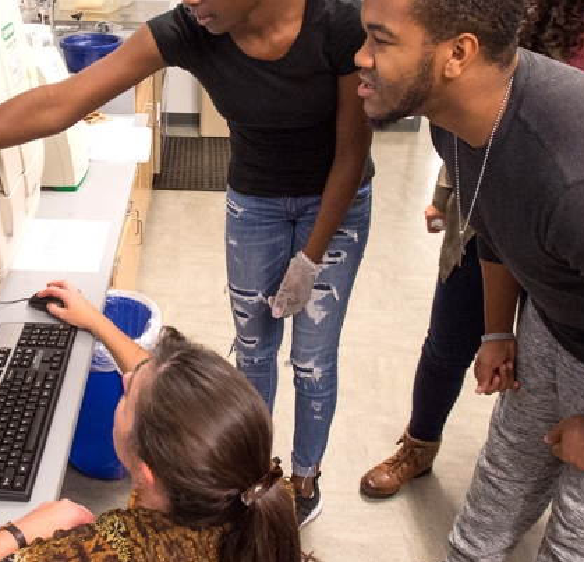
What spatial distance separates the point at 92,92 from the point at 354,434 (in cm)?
135

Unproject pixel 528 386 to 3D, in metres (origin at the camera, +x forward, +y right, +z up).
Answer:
(1.37, 0.43, -0.19)

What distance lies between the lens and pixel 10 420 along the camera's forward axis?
1.03 meters

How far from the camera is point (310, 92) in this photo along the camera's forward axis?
131 centimetres

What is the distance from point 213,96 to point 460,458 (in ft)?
4.39

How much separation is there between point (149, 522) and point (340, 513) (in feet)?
3.82

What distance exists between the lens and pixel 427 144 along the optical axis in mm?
4553

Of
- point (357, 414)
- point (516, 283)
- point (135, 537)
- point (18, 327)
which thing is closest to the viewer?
point (135, 537)

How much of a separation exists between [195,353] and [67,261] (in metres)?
0.67

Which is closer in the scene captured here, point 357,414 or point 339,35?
point 339,35

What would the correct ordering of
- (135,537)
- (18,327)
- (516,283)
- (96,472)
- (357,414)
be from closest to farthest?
(135,537) < (18,327) < (516,283) < (96,472) < (357,414)

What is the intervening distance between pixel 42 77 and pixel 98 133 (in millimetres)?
511

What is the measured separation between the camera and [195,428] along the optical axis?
838mm

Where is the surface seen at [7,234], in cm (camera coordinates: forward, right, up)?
(130, -55, 9)

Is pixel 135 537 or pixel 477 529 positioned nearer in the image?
pixel 135 537

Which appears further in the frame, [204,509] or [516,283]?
[516,283]

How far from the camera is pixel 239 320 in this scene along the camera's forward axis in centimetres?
167

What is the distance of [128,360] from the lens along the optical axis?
1.24 metres

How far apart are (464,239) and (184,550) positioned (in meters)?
0.85

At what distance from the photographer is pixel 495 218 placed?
1.06 meters

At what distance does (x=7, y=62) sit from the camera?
1.27m

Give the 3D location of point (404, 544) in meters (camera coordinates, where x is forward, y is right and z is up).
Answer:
(1.87, 0.28, -0.66)

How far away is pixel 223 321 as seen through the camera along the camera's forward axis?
2592 mm
